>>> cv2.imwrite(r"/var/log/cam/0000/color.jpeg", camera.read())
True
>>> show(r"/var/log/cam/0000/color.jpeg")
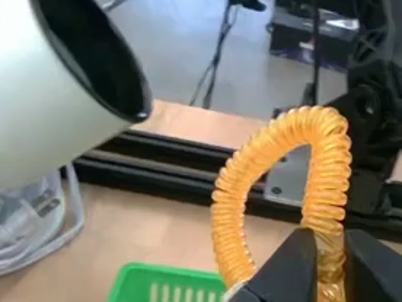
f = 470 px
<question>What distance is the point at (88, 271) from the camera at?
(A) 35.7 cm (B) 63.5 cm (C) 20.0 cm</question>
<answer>A</answer>
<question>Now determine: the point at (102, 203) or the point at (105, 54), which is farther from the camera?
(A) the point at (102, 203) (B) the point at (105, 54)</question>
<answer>A</answer>
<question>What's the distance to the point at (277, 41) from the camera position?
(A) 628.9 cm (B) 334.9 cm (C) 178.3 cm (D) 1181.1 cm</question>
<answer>B</answer>
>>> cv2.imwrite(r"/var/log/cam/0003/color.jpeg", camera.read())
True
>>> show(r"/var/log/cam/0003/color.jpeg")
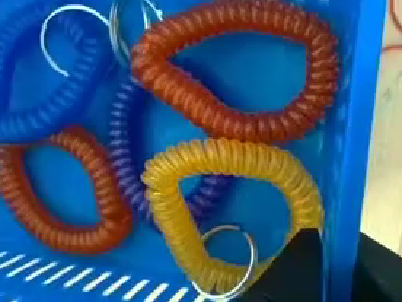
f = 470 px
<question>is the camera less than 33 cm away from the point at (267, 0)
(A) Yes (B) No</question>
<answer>A</answer>
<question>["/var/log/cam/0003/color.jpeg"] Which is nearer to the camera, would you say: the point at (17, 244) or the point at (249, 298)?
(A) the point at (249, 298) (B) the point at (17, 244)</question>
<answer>A</answer>
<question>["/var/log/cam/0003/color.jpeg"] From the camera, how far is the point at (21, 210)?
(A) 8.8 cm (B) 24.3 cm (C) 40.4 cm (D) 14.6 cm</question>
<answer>B</answer>
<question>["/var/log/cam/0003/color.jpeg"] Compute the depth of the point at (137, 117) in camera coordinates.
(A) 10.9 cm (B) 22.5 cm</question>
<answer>B</answer>
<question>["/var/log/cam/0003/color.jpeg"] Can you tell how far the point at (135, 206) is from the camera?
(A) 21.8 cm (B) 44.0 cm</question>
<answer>A</answer>
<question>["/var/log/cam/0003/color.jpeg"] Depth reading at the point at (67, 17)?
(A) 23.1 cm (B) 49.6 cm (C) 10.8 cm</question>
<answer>A</answer>
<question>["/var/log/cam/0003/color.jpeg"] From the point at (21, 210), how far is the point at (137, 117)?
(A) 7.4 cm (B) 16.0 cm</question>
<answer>A</answer>
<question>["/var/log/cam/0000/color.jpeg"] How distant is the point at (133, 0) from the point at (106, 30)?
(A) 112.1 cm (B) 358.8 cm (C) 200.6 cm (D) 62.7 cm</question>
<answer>B</answer>
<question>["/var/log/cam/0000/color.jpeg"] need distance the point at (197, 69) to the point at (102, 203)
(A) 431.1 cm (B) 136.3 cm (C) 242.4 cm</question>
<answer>C</answer>
